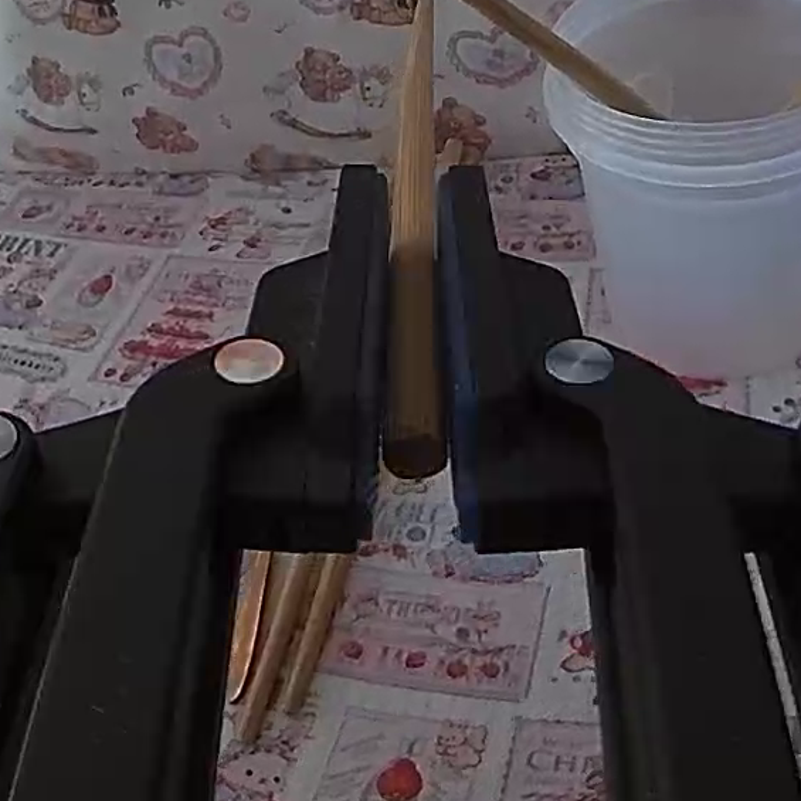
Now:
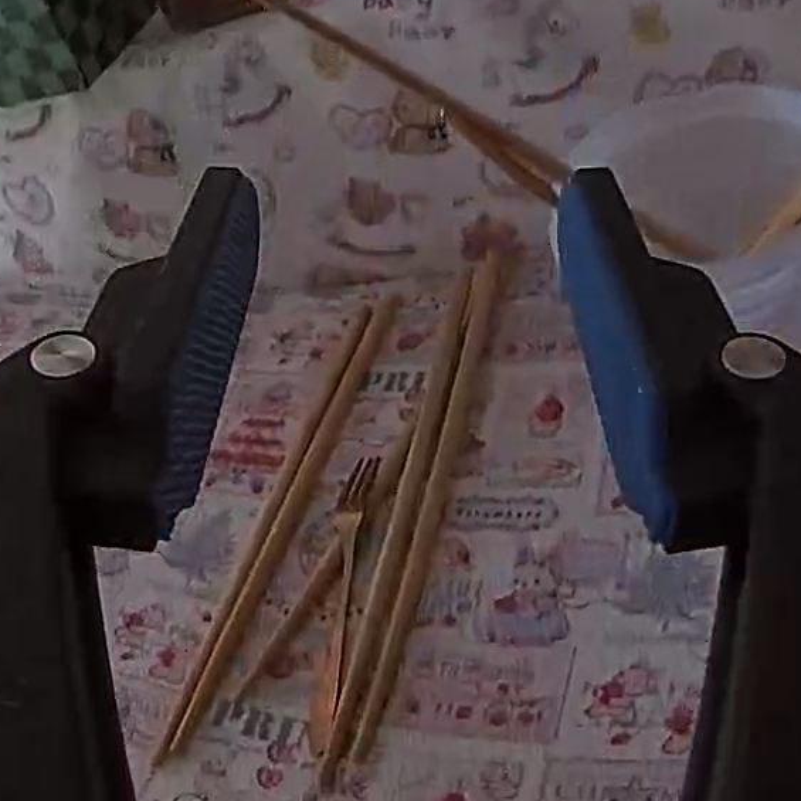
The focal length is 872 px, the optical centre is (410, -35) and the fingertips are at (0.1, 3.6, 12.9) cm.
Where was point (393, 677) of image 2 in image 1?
[331, 615]
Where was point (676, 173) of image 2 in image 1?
[683, 45]
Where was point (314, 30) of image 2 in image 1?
out of view
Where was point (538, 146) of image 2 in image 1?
[523, 15]
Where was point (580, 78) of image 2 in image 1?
out of view
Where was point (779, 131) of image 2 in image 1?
[797, 8]
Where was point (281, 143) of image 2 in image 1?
[234, 1]
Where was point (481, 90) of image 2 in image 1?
out of view
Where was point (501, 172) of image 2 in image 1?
[477, 46]
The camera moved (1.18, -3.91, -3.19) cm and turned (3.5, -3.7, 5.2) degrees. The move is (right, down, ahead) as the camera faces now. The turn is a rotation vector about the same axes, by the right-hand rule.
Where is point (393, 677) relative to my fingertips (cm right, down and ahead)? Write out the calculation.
Match in image 1: (331, 615)
Lens distortion: large, but it mostly cancels out here
With the camera's turn undone = (331, 615) rotated by (-3.5, 3.7, -5.2) degrees = (449, 703)
Shift in x = 449 - 393 = 56 px
Pixels from centre = 449 - 410 = 39 px
Depth = (focal length * move right - pixels from centre * move ahead) / shift = (872 * 1.18 - 39 * (-3.19)) / 56 = (1028.96 - (-124.41)) / 56 = 1153.37 / 56 = 20.6 cm
Right of the camera: about -0.5 cm
Down from the camera: about 22.4 cm
Offset = (right, down, depth) - fingertips = (-0.5, 22.4, 20.6) - (0.1, 3.6, 12.9) = (-0.6, 18.8, 7.7) cm
Between the fingers? no
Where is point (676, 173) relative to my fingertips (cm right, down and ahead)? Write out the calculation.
Match in image 1: (683, 45)
Lens distortion: too large to triangulate
Depth by eye: about 29.2 cm
Right of the camera: about 9.4 cm
Down from the camera: about 7.4 cm
Offset = (right, down, depth) - fingertips = (9.4, 7.4, 29.2) - (0.1, 3.6, 12.9) = (9.3, 3.8, 16.3) cm
Between the fingers? no
